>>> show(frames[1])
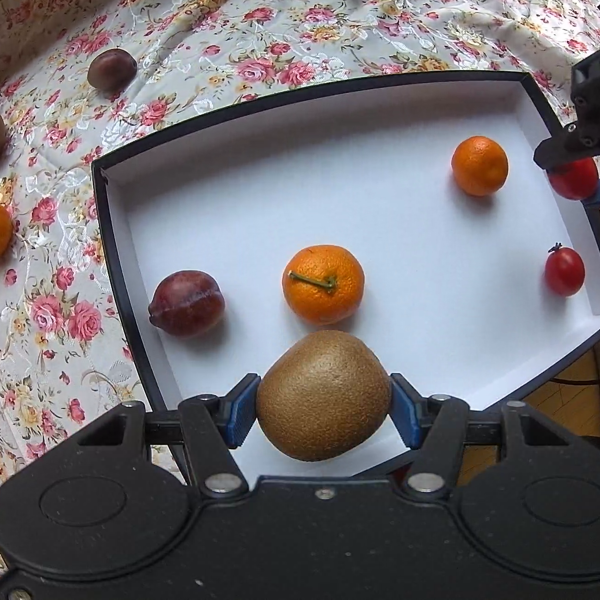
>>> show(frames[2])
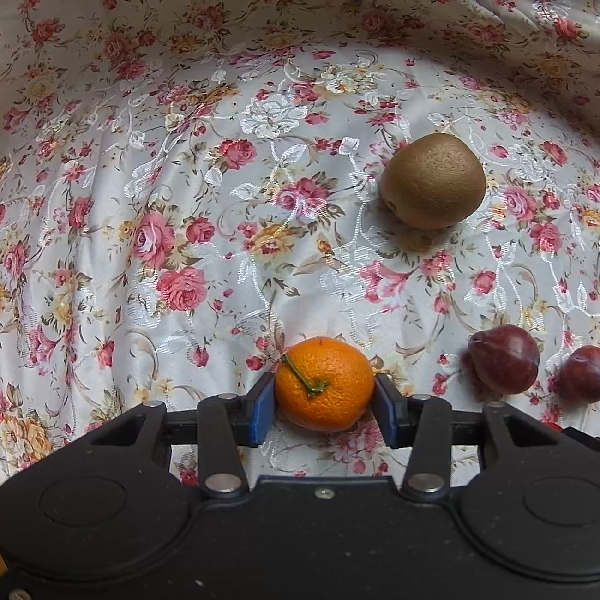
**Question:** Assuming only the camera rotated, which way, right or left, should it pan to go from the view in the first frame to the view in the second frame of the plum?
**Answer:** left

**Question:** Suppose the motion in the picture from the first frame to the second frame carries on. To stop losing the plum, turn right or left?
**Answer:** right

